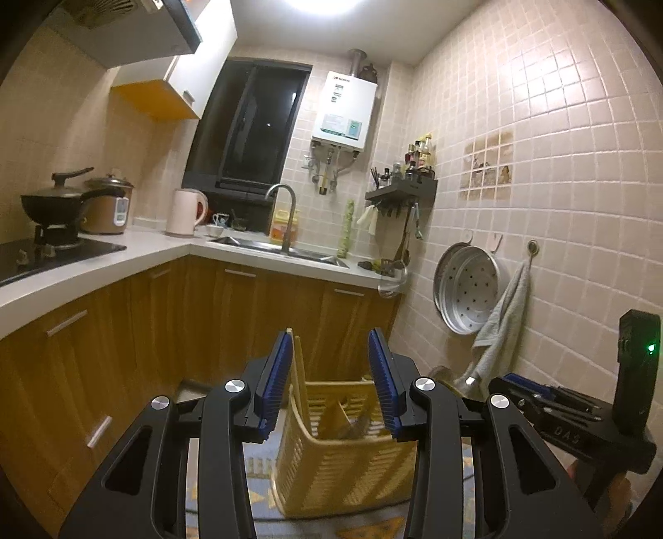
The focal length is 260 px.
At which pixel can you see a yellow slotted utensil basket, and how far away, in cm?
(331, 460), 15.0 cm

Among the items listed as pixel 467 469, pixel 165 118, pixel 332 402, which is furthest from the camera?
pixel 165 118

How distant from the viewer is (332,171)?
5.160 ft

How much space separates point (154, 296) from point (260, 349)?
586 millimetres

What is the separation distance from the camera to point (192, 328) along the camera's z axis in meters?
1.102

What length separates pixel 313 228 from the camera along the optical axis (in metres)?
1.668

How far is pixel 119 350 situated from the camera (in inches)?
21.37

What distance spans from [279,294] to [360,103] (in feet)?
4.319

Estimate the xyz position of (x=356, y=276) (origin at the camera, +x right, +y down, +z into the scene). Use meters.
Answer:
(0.114, 0.007, 1.167)

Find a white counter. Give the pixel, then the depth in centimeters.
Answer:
(124, 257), 55.1 centimeters

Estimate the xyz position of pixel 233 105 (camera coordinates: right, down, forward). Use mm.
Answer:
(-713, -1234, 1449)

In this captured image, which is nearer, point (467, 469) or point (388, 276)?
point (467, 469)

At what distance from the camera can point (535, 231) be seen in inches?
19.75

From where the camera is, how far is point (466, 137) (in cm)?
81.8

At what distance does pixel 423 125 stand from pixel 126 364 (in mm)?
1759

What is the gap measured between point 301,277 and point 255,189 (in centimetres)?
83.8

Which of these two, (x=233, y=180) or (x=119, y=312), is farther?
(x=233, y=180)

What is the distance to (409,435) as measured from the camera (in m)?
0.063

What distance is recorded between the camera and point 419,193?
103.7cm

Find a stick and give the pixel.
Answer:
(298, 365)
